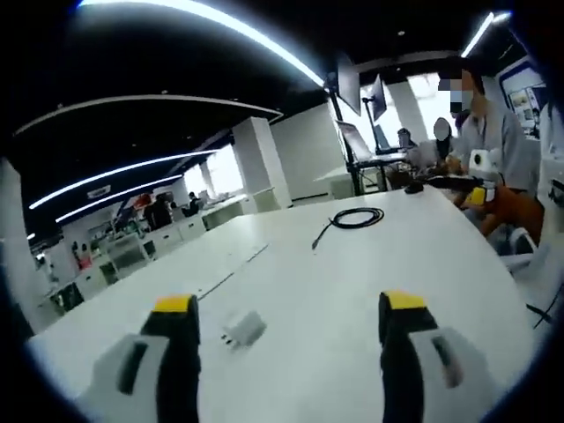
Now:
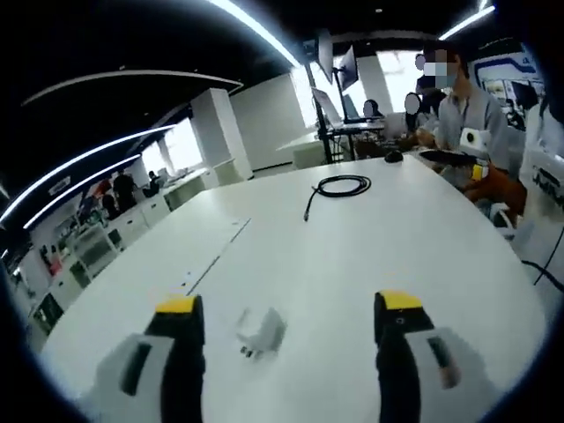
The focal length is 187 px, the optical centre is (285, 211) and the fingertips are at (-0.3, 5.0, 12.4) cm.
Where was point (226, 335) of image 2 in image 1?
[218, 332]
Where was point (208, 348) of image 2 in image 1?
[203, 348]
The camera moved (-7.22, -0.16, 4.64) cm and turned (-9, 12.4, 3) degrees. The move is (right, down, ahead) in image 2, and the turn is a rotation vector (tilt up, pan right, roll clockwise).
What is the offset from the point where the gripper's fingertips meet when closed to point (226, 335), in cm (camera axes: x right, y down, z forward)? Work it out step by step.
In image 1: (218, 332)
Lens distortion: significant, but it mostly cancels in the depth
With the camera's turn undone = (218, 332) rotated by (9, -12.4, -3) degrees = (182, 308)
Disparity in x = 182 - 226 = -44 px
Pixels from centre = 182 - 285 = -103 px
Depth = (focal length * move right - pixels from centre * move ahead) / disparity = (187 * (-7.22) - (-103) * 4.64) / (-44) = (-1350.14 - (-477.92)) / (-44) = -872.22 / (-44) = 19.8 cm
Right of the camera ~ -7.8 cm
Down from the camera ~ 16.5 cm
From the fingertips = (right, down, depth) - fingertips = (-7.8, 16.5, 19.8) - (-0.3, 5.0, 12.4) = (-7.5, 11.5, 7.4) cm
Would closing now pinch that exact spot? no
